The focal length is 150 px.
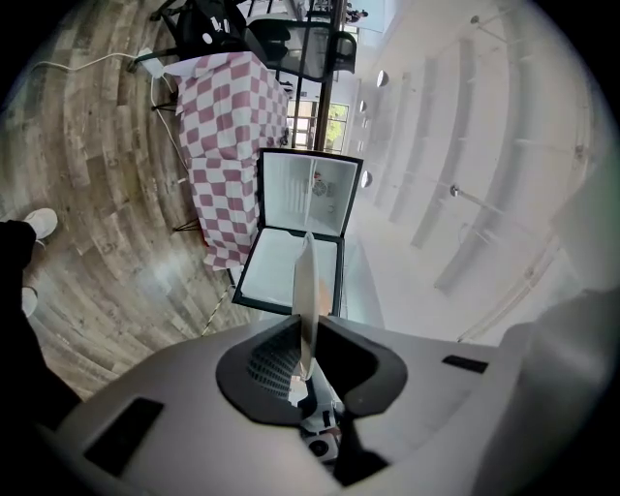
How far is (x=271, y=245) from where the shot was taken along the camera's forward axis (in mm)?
707

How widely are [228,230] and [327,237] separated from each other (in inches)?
20.91

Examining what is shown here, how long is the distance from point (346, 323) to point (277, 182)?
86.6cm

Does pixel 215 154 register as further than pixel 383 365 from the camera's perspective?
Yes

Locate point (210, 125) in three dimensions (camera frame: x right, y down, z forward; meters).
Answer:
(-0.410, -0.499, 0.435)

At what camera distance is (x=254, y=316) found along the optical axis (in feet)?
9.15

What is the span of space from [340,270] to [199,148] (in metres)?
0.86

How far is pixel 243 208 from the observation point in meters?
0.64

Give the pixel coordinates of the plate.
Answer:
(304, 296)

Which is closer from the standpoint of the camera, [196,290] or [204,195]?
[204,195]

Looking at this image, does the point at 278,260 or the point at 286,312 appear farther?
the point at 278,260

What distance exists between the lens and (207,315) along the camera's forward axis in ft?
4.68

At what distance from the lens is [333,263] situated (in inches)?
26.90

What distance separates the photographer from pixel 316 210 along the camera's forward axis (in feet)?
3.05

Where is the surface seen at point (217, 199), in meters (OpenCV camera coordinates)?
(-0.447, -0.225, 0.626)

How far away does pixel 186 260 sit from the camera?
1061 mm

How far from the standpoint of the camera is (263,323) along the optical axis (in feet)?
0.29

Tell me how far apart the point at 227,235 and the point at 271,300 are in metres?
0.45
